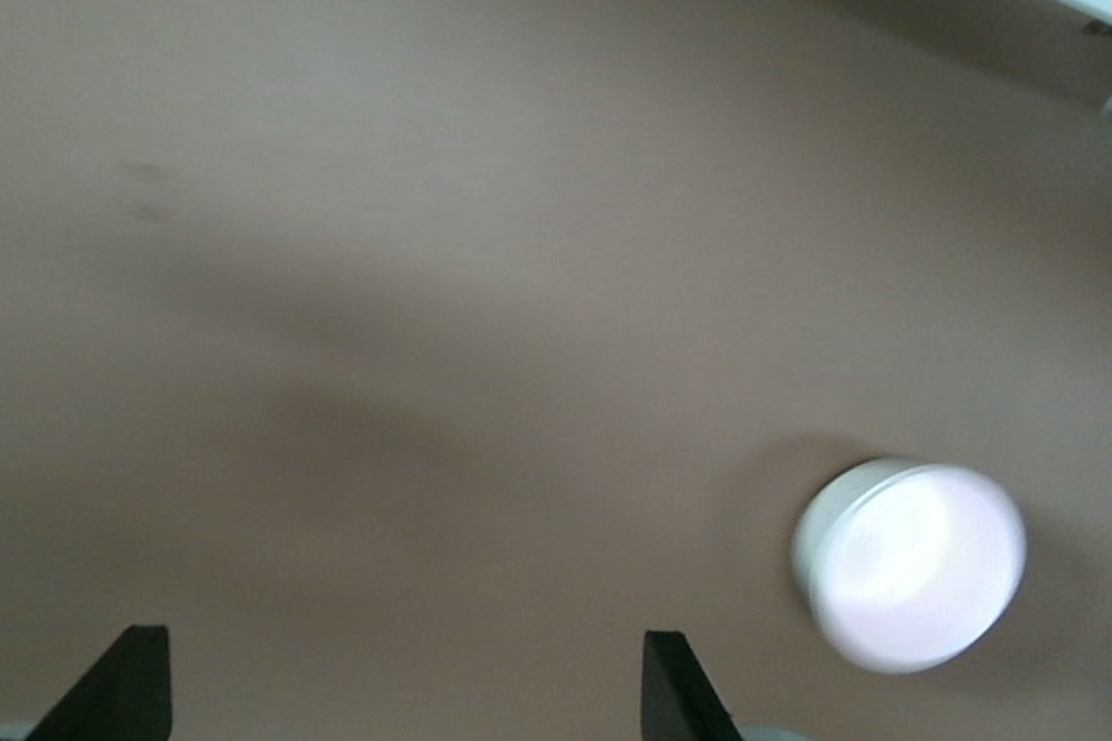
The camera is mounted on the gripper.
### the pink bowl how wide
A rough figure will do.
15 centimeters

